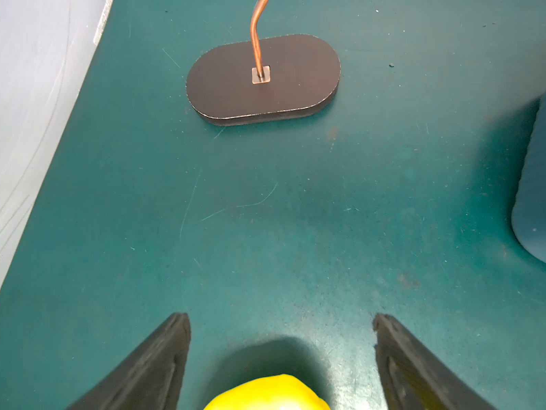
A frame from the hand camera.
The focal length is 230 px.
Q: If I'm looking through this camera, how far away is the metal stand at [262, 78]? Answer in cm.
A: 31.1 centimeters
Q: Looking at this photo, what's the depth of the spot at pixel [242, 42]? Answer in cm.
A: 33.4 centimeters
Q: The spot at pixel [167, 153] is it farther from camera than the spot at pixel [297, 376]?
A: yes
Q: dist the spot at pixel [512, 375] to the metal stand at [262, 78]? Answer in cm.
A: 40.5 centimeters
